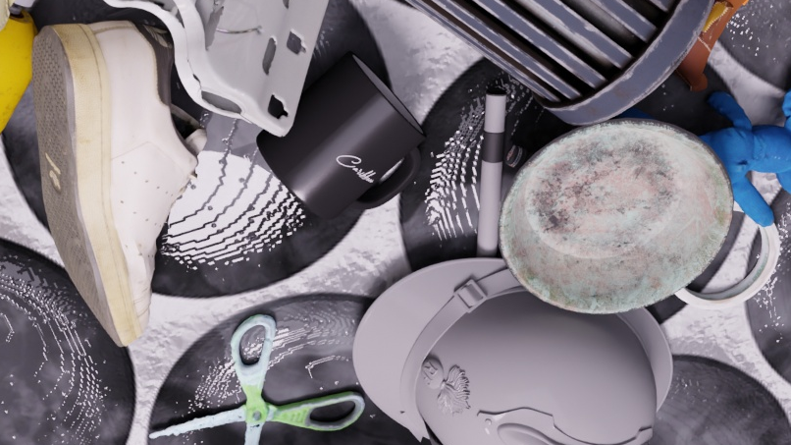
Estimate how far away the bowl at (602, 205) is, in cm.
62.3
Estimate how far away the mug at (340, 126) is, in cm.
62.2
